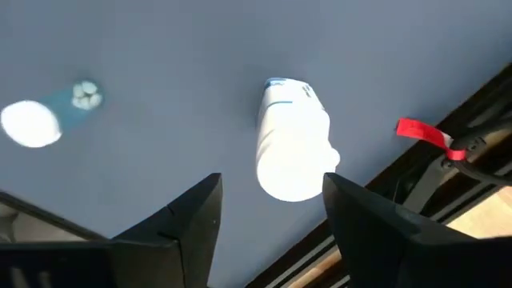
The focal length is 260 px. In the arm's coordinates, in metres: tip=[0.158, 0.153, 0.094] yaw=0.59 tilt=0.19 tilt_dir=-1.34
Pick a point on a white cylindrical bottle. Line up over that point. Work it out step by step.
White cylindrical bottle: pixel (292, 148)
Where the gripper would land: (279, 155)
Offset right in the picture ≈ 0.006 m
Offset up in the picture ≈ 0.003 m
Picture right, in the arm's axes = (cos(yaw), sin(yaw)) = (cos(0.59), sin(0.59)) = (0.831, 0.556)
Picture up, in the arm's axes = (-sin(yaw), cos(yaw)) = (-0.556, 0.831)
Move = offset right × picture right + offset up × picture up = 0.006 × (0.831, 0.556) + 0.003 × (-0.556, 0.831) = (0.003, 0.006) m
Goal = tip + move = (0.158, 0.153) + (0.003, 0.006) = (0.161, 0.159) m
Length of the move = √(0.003² + 0.006²) = 0.007 m
Lined up before the move (within 0.02 m)? 0.007 < 0.02, so yes
